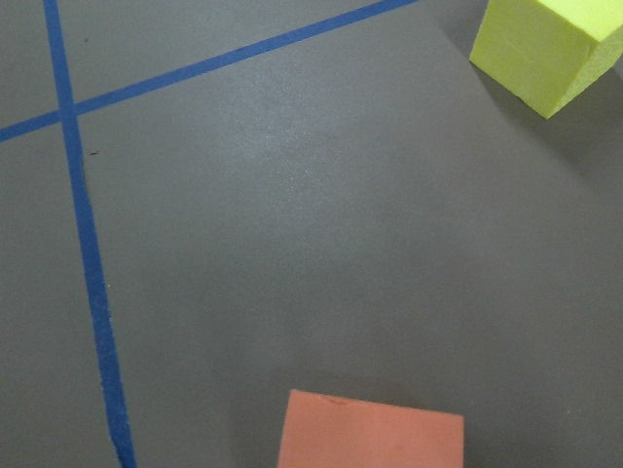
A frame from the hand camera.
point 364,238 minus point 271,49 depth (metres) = -0.054
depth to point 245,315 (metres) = 0.231
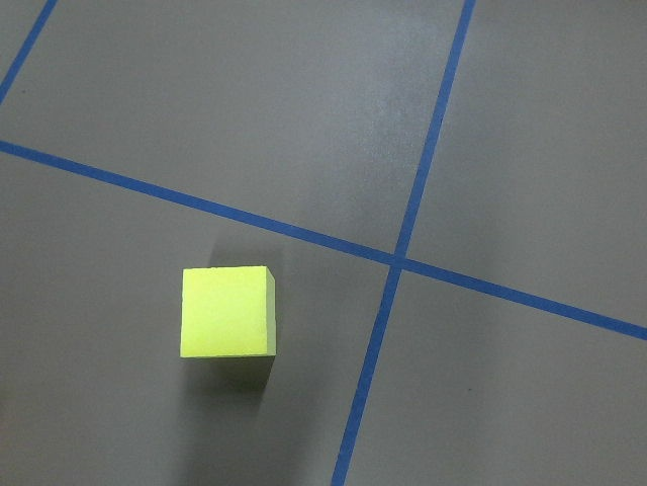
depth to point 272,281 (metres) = 0.369
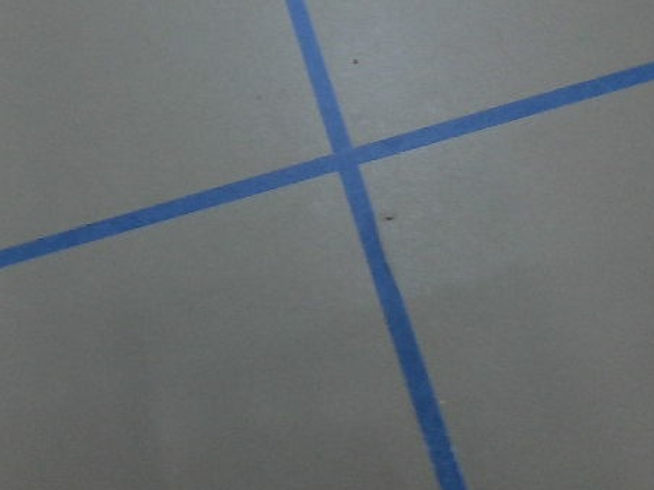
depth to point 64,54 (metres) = 0.386
